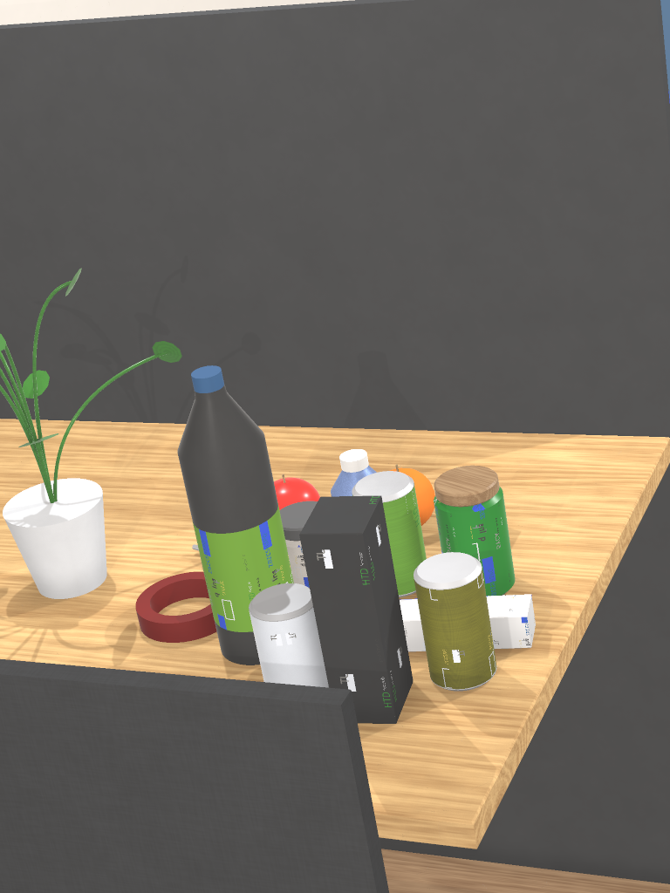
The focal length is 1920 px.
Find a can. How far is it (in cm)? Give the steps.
Pixel: (455, 621)
Endpoints: (444, 552), (465, 690)
Size in the image = √((465 - 444)² + (690 - 552)²) = 140 px
Real size ≈ 13.4 cm
Depth = focal length × real size / size in the image = 1920 × 13.4 / 140 = 183.8 cm
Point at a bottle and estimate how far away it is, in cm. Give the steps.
Pixel: (231, 510)
Endpoints: (192, 523), (278, 505)
Size in the image = √((278 - 192)² + (523 - 505)²) = 88 px
Real size ≈ 8.7 cm
Depth = focal length × real size / size in the image = 1920 × 8.7 / 88 = 189.8 cm
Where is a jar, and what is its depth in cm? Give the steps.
Pixel: (475, 522)
Endpoints: (439, 536), (507, 527)
Size in the image = √((507 - 439)² + (536 - 527)²) = 69 px
Real size ≈ 7.0 cm
Depth = focal length × real size / size in the image = 1920 × 7.0 / 69 = 194.8 cm
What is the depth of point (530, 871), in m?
2.765
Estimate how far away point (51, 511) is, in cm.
213.2
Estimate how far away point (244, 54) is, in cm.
234.3
